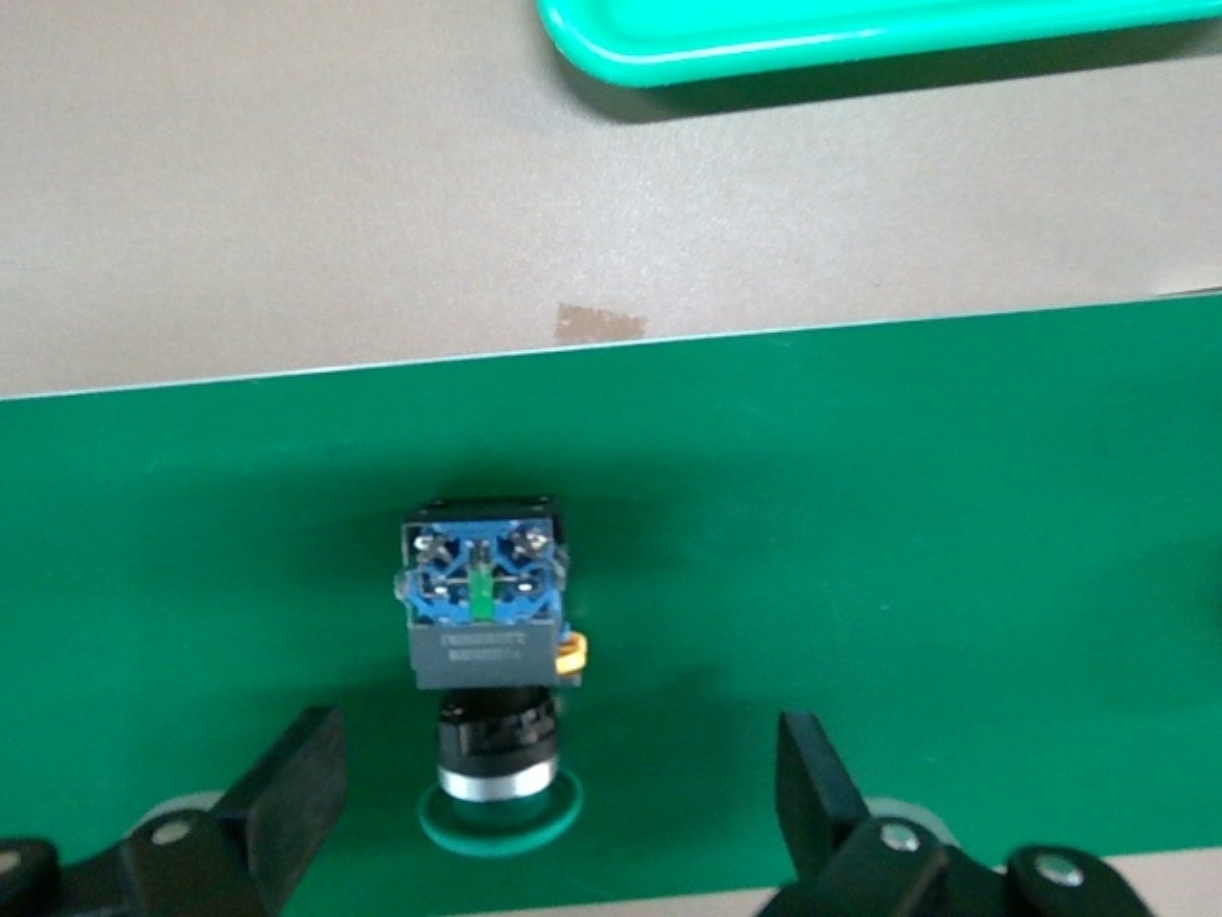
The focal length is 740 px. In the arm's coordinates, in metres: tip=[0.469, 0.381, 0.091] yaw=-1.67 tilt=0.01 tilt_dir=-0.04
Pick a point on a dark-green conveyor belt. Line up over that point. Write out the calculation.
Dark-green conveyor belt: at (917, 497)
Going straight down, the gripper lands at: (569, 713)
Error right in the picture: about 0.087 m
Error up in the picture: about 0.047 m
Picture right, in the arm's axes = (cos(yaw), sin(yaw)) = (cos(-1.67), sin(-1.67)) = (-0.099, -0.995)
Picture up, in the arm's axes = (-sin(yaw), cos(yaw)) = (0.995, -0.099)
Move = error right * picture right + error up * picture up = 0.087 * (-0.099, -0.995) + 0.047 * (0.995, -0.099) = (0.038, -0.091) m
Goal = tip + move = (0.469, 0.381) + (0.038, -0.091) = (0.507, 0.290) m
Length of the move = sqrt(0.038^2 + (-0.091)^2) = 0.099 m
Lined up before the move (within 0.02 m)? 0.099 >= 0.02, so no
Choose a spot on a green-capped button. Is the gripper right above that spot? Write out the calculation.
Green-capped button: at (485, 612)
Going straight down, the gripper lands at: (569, 713)
Error right in the picture: about -0.017 m
Error up in the picture: about 0.028 m
Picture right, in the arm's axes = (cos(yaw), sin(yaw)) = (cos(-1.67), sin(-1.67)) = (-0.099, -0.995)
Picture up, in the arm's axes = (-sin(yaw), cos(yaw)) = (0.995, -0.099)
Move = error right * picture right + error up * picture up = -0.017 * (-0.099, -0.995) + 0.028 * (0.995, -0.099) = (0.030, 0.014) m
Goal = tip + move = (0.469, 0.381) + (0.030, 0.014) = (0.499, 0.395) m
Length of the move = sqrt(0.030^2 + 0.014^2) = 0.033 m
Lined up (within 0.02 m)? 0.033 >= 0.02, so no
